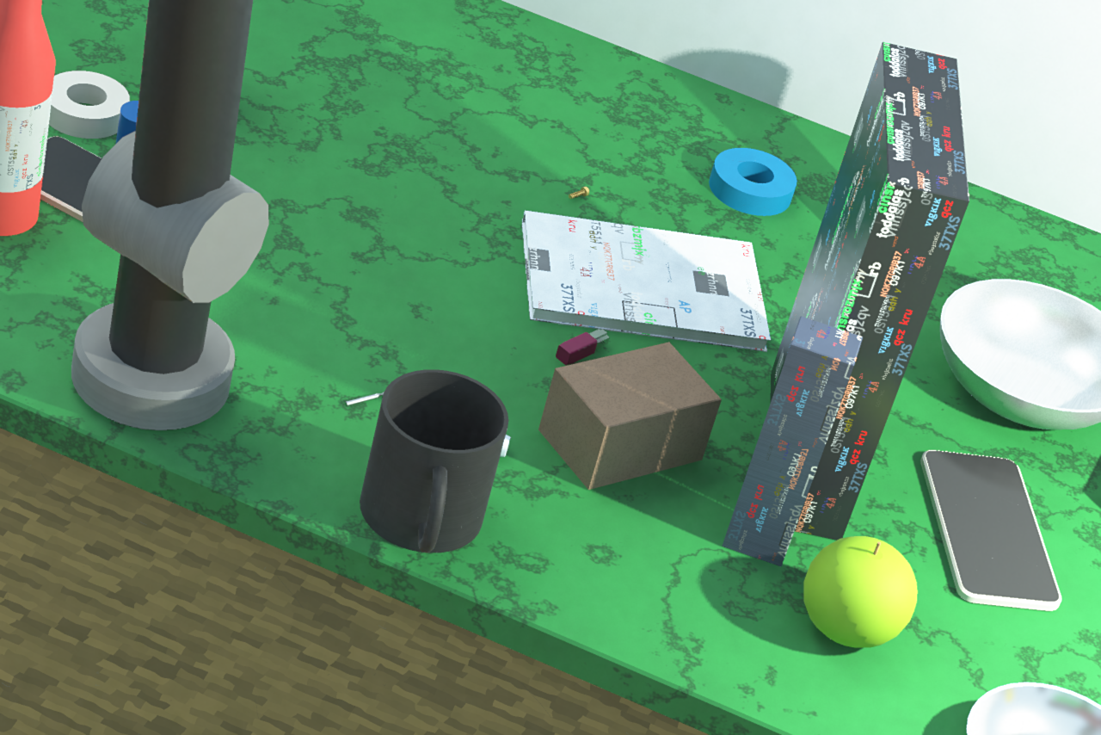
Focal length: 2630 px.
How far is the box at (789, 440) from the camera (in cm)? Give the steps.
Physical span ≈ 4.3 cm
Endpoints: (761, 431), (821, 451)
Apparent span = √((821 − 761)² + (451 − 431)²) = 63 px
Depth = focal length × physical span ÷ apparent span = 2630 × 4.3 ÷ 63 = 179.5 cm
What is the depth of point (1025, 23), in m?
2.22
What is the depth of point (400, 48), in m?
2.29
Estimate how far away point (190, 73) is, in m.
1.67
